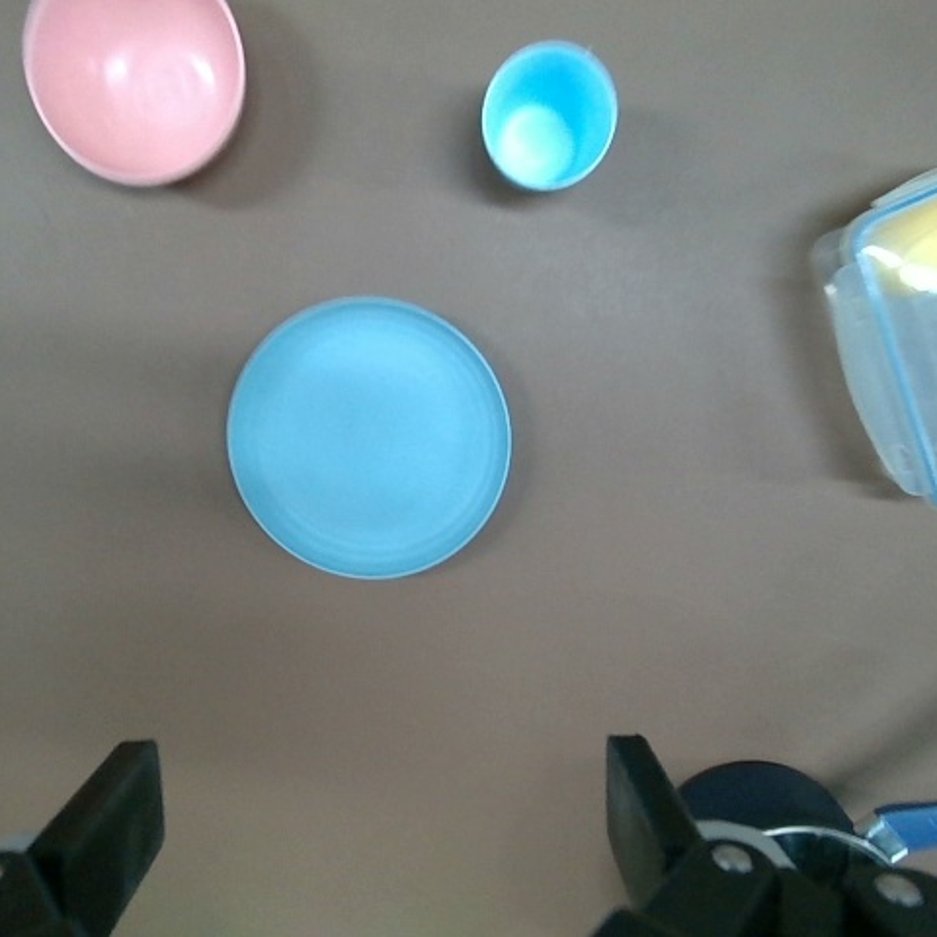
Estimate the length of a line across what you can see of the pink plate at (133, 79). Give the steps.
Physical size ≈ 13.2 cm
Edge pixels: (30, 92), (243, 92)
Size in the image = 243 - 30 = 213 px
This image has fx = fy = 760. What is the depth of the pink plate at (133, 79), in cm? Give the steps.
Distance = focal length * physical size / size in the image = 760 * 13.2 / 213 = 47.1 cm
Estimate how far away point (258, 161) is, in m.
0.510
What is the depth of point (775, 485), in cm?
54.1
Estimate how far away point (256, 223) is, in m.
0.520
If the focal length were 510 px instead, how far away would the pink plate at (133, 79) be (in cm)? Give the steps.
Distance = focal length * physical size / size in the image = 510 * 13.2 / 213 = 31.6 cm
